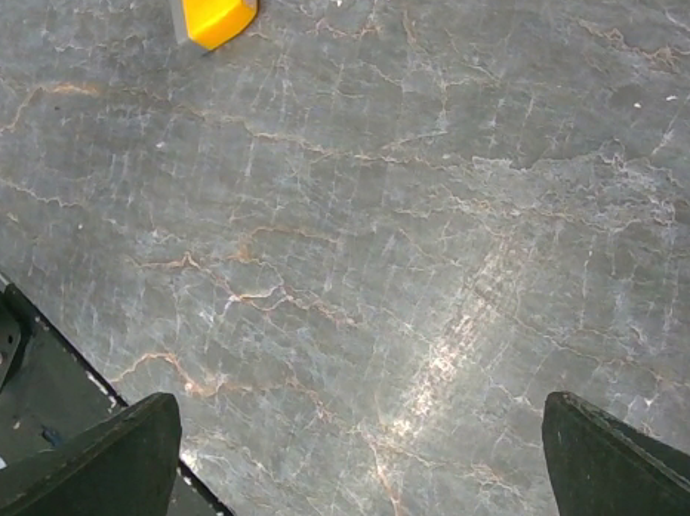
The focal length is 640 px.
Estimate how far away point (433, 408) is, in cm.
32.3
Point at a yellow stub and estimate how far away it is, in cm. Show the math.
Location: (215, 3)
Opposite edges: (182, 12), (255, 12)
Size in pixels = 255 - 182 = 73 px
Real size ≈ 4.6 cm
Depth = focal length * real size / size in pixels = 640 * 4.6 / 73 = 40.3 cm
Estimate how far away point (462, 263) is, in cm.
31.7
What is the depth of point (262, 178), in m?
0.380
